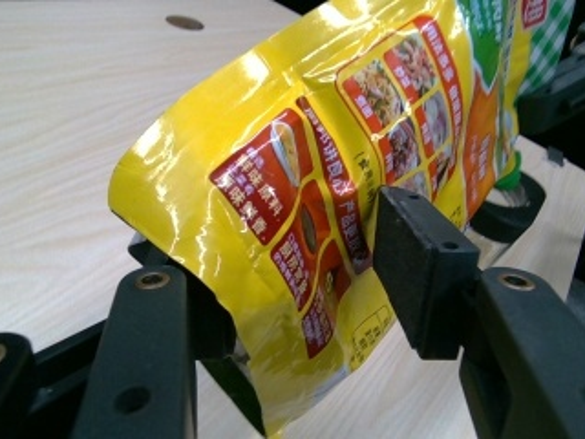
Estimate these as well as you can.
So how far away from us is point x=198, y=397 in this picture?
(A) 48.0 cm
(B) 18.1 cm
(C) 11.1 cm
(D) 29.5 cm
B
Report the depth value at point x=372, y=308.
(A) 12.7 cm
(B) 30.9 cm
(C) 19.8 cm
A
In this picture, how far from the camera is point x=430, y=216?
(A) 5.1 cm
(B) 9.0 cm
B
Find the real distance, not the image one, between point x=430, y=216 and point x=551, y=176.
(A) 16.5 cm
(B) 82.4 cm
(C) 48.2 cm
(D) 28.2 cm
C
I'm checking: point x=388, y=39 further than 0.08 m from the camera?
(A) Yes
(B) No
A
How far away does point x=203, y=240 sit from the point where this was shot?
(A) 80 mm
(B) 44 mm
A
